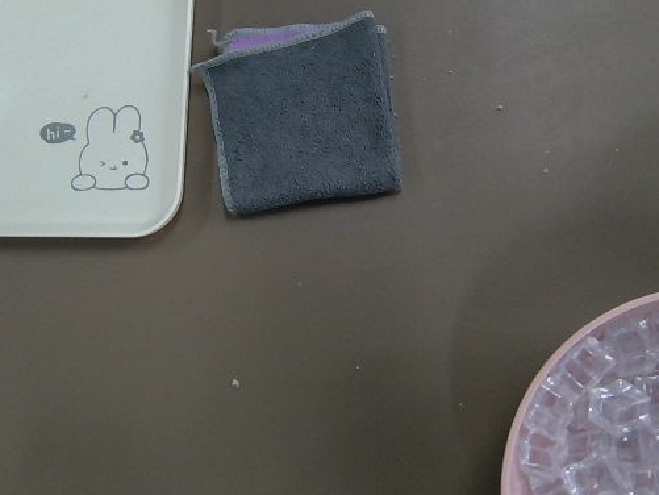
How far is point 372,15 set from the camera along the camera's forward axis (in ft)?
1.370

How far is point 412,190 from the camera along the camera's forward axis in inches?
16.11

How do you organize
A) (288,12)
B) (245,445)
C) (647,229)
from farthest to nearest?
(288,12) > (245,445) > (647,229)

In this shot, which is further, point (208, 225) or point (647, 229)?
point (208, 225)

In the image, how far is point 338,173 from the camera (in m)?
0.410

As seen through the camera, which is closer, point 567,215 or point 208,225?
point 567,215

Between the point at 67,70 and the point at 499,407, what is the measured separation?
393mm

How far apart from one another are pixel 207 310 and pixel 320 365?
88 millimetres

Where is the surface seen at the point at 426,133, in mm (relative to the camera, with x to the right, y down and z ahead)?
(66, -78, 412)

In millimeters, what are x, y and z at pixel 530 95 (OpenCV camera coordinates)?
(135, -102, 403)

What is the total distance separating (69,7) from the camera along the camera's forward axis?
470 mm

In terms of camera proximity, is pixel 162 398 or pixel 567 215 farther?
pixel 162 398

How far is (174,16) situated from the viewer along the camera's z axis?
45.3 centimetres

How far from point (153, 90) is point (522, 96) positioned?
26.3 cm

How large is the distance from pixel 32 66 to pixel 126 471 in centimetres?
30.7

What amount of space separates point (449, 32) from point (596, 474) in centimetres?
29.4

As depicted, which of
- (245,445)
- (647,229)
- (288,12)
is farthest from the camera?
(288,12)

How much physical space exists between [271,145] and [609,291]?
0.243 meters

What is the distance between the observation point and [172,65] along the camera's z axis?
0.449m

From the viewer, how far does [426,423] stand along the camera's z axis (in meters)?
0.389

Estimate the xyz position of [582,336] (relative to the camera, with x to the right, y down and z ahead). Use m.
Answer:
(0.121, 0.042, 0.287)

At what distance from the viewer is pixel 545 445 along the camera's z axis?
1.073ft

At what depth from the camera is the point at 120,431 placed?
1.391ft
